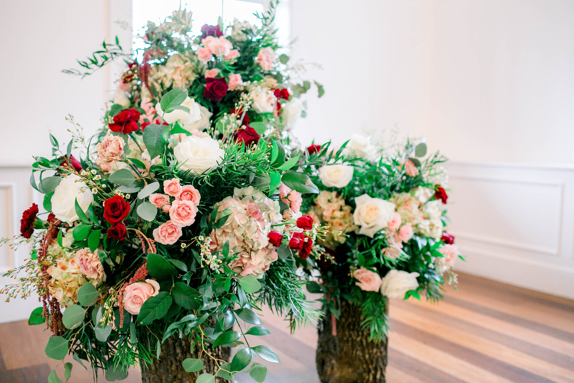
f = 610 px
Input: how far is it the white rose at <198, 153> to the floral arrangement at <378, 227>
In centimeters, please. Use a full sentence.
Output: A straight line from the white rose at <198, 153> to the floral arrangement at <378, 227> would be 62 centimeters long.
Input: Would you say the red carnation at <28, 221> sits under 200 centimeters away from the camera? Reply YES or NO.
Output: YES
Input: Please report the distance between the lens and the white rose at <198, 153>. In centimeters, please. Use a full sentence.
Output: Seen from the camera, the white rose at <198, 153> lies at a depth of 108 centimeters.
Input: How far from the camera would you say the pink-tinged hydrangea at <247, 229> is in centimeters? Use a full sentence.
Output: Seen from the camera, the pink-tinged hydrangea at <247, 229> lies at a depth of 111 centimeters.
